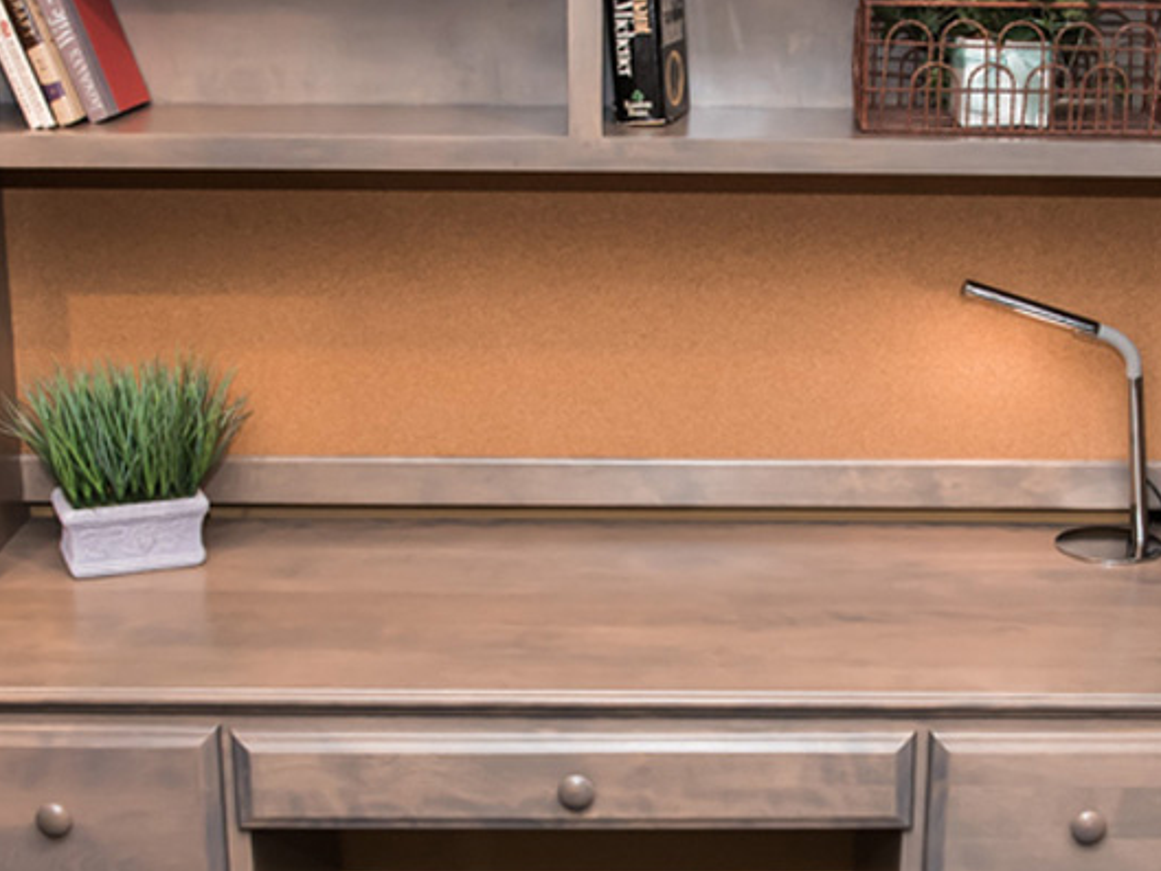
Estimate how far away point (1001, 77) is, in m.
2.27
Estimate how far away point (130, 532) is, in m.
2.41
